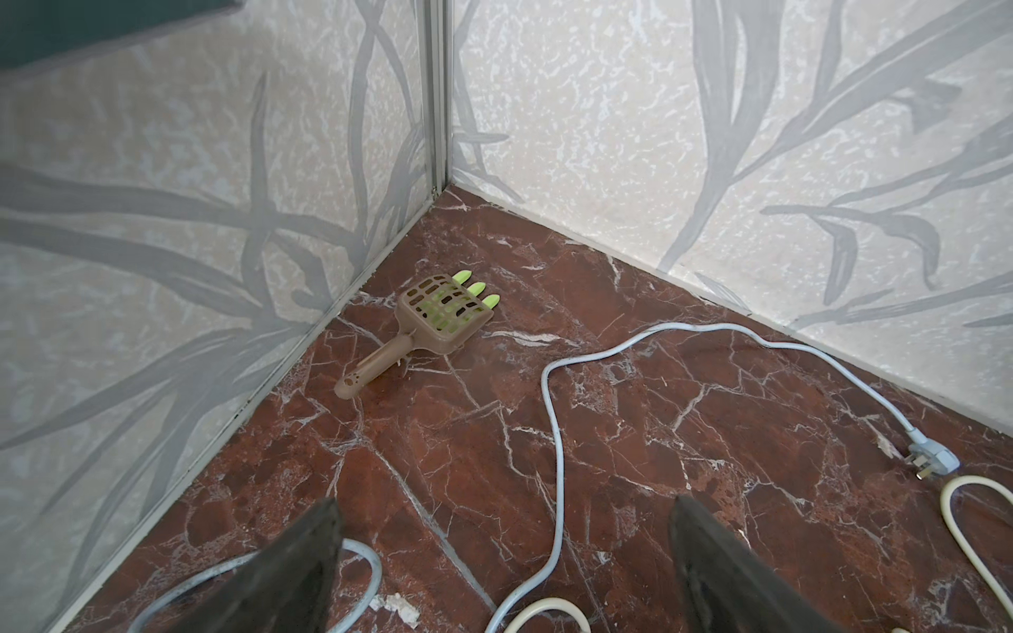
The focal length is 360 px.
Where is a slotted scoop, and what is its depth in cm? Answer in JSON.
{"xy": [441, 313], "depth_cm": 40.5}
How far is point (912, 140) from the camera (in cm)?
34.6
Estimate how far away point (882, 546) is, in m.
0.38
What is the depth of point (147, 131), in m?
0.24
